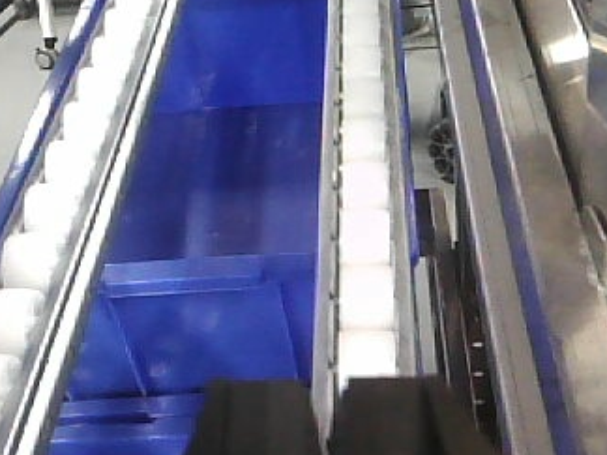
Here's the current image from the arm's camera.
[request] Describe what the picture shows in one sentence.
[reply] Rows of white rollers held in metal rails run away from the camera, with blue plastic bins between and below them and the dark tips of a gripper at the bottom edge.
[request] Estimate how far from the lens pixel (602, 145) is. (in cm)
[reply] 29.9
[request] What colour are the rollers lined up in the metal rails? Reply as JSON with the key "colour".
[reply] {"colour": "white"}
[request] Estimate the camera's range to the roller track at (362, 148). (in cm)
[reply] 41.8
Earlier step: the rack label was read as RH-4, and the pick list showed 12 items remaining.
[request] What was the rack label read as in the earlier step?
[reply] The rack label was read as RH-4.
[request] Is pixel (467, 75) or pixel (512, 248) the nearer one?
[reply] pixel (512, 248)
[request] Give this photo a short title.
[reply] Roller tracks and blue plastic bins
